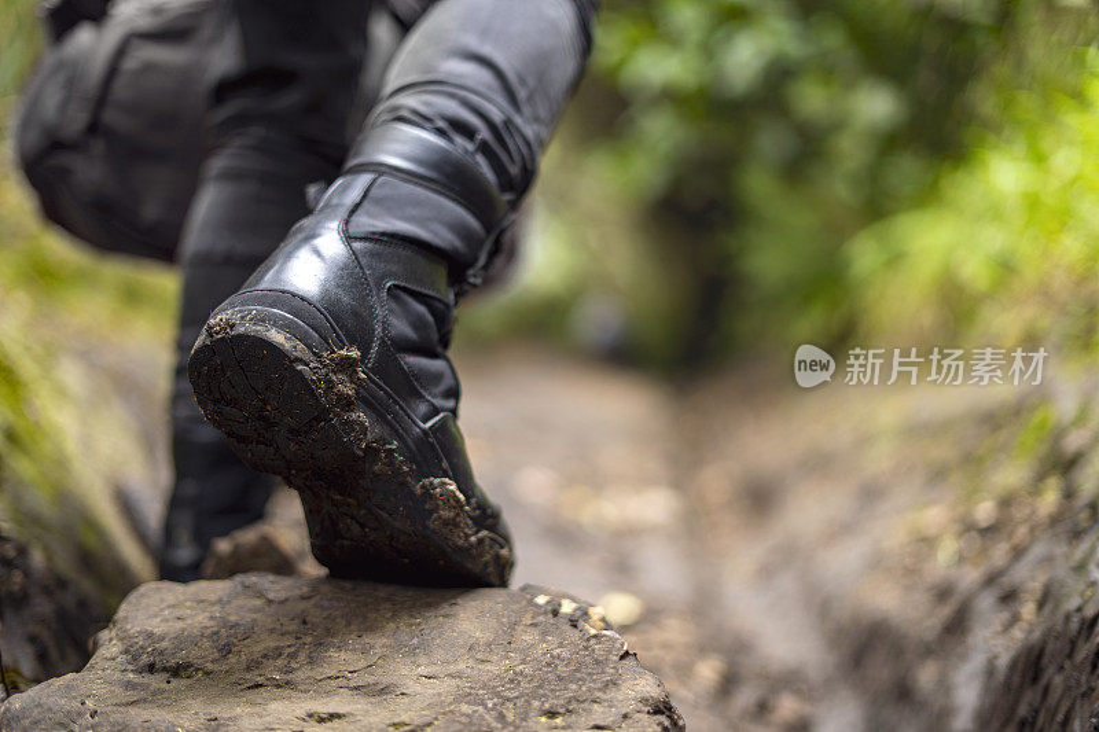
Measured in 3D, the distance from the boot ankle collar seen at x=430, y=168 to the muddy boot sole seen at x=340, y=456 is 202 millimeters.
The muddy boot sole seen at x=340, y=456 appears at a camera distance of 739 millimeters.
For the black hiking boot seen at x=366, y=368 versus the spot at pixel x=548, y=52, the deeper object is the spot at pixel x=548, y=52.
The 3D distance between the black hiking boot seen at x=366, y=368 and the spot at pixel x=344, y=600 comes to 174 millimeters.
